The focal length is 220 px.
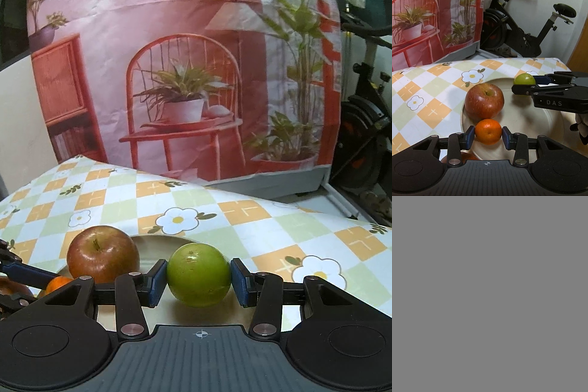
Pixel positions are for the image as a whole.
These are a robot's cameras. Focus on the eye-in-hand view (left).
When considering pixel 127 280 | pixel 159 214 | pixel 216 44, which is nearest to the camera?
pixel 127 280

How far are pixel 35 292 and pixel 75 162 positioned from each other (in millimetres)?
432

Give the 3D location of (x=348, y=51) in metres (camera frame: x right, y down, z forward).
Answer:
(0.721, -0.716, 0.726)

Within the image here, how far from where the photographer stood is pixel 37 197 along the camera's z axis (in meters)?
0.393

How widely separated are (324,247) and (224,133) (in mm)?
696

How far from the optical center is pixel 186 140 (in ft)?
2.720

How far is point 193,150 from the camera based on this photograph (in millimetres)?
855

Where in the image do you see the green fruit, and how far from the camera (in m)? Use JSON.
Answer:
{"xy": [199, 275], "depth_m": 0.116}

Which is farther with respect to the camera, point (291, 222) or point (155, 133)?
point (155, 133)

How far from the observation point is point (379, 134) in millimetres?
709

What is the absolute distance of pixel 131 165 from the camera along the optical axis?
33.13 inches

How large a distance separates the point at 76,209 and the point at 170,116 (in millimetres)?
545

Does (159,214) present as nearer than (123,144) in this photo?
Yes

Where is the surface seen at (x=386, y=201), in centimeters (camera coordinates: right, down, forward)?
(98.0, 0.5, 85.1)

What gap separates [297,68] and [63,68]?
2.857 feet

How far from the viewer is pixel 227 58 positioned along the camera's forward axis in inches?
27.20

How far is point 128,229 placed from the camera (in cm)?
27.5

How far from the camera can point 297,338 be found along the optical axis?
0.047 metres
